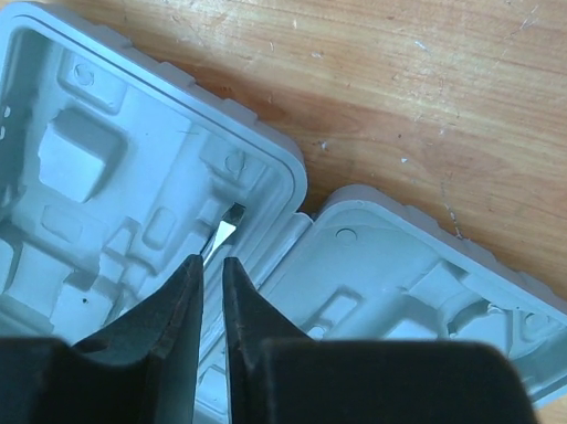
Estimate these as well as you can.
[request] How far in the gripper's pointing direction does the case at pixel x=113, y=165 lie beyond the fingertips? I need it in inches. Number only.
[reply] 1.8
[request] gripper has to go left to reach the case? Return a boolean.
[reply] True
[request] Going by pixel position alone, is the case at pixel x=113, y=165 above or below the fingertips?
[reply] Above
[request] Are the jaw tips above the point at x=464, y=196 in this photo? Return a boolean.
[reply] False
